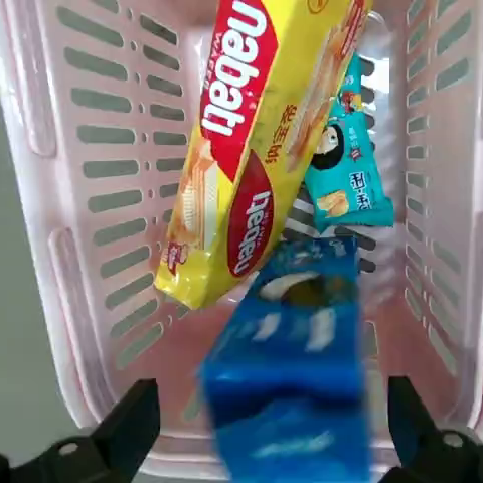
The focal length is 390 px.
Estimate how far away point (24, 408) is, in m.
0.380
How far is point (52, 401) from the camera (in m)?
0.375
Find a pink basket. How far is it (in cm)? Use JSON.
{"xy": [99, 75], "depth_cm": 19.2}
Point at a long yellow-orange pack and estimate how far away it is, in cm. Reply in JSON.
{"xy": [280, 55], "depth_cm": 16.8}
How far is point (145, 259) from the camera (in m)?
0.232
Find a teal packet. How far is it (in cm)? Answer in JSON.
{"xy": [342, 176], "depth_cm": 25.6}
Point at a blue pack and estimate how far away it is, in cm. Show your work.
Position in the image: (282, 372)
Edge pixels: (201, 369), (361, 359)
Apparent span = √((361 - 201)² + (369 - 359)²) = 160 px
Physical span ≈ 5.7 cm
Distance = focal length · physical span / apparent span = 390 · 5.7 / 160 = 13.9 cm
